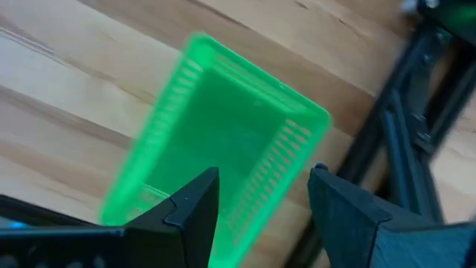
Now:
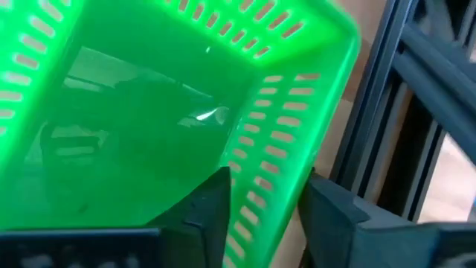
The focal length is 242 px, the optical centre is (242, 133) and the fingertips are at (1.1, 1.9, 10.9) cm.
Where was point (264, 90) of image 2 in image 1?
[286, 129]
